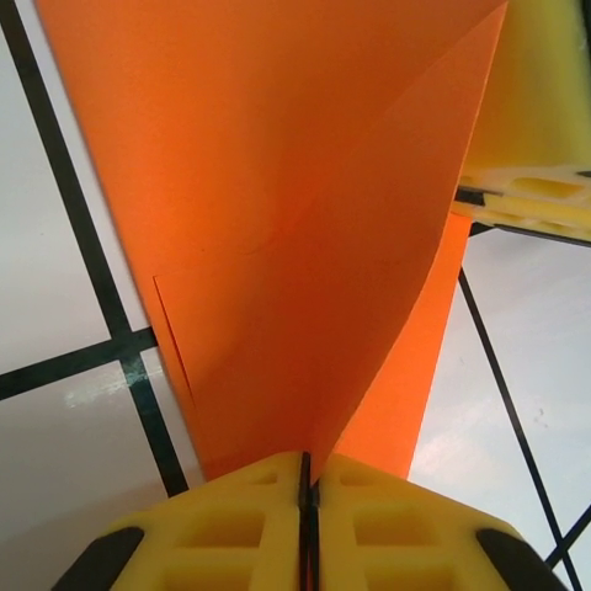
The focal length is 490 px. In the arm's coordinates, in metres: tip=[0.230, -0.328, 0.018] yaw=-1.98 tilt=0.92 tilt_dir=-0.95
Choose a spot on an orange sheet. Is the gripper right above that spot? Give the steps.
Orange sheet: at (276, 142)
Where the gripper would land: (282, 473)
Gap right in the image ≈ -0.005 m
Gap up in the image ≈ 0.076 m
Image right, in the arm's axes = (cos(yaw), sin(yaw)) = (cos(-1.98), sin(-1.98)) = (-0.398, -0.917)
Image up, in the arm's axes = (-sin(yaw), cos(yaw)) = (0.917, -0.398)
Move = gap right × image right + gap up × image up = -0.005 × (-0.398, -0.917) + 0.076 × (0.917, -0.398) = (0.072, -0.026) m
New position = tip + move = (0.230, -0.328) + (0.072, -0.026) = (0.302, -0.354) m
Length of the move = √(0.072² + (-0.026)²) = 0.077 m
Lined up (within 0.02 m)? 0.077 ≥ 0.02, so no
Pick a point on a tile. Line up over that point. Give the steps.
Tile: at (25, 477)
Where the gripper would land: (282, 473)
Gap right in the image ≈ -0.048 m
Gap up in the image ≈ 0.001 m
Image right, in the arm's axes = (cos(yaw), sin(yaw)) = (cos(-1.98), sin(-1.98)) = (-0.398, -0.917)
Image up, in the arm's axes = (-sin(yaw), cos(yaw)) = (0.917, -0.398)
Move = gap right × image right + gap up × image up = -0.048 × (-0.398, -0.917) + 0.001 × (0.917, -0.398) = (0.020, 0.044) m
New position = tip + move = (0.230, -0.328) + (0.020, 0.044) = (0.250, -0.284) m
Length of the move = √(0.020² + 0.044²) = 0.048 m
Lined up before moving (within 0.02 m)? 0.048 ≥ 0.02, so no
